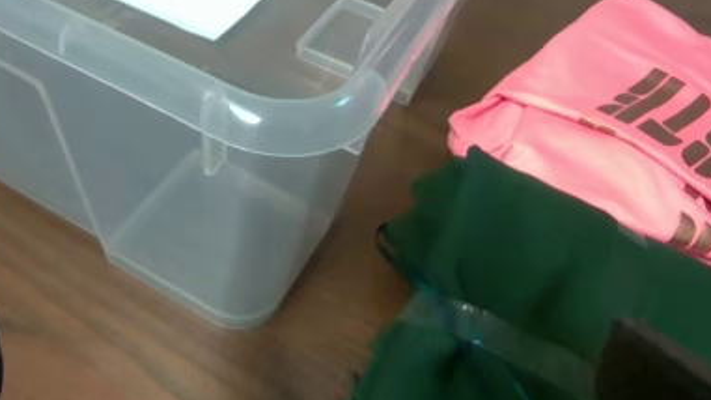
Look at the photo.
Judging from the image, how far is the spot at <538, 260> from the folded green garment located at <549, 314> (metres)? ~0.019 metres.
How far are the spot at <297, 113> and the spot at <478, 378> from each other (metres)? ~0.109 metres.
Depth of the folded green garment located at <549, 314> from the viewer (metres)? ~0.222 metres.
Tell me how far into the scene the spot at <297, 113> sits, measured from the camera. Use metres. ~0.136 metres.
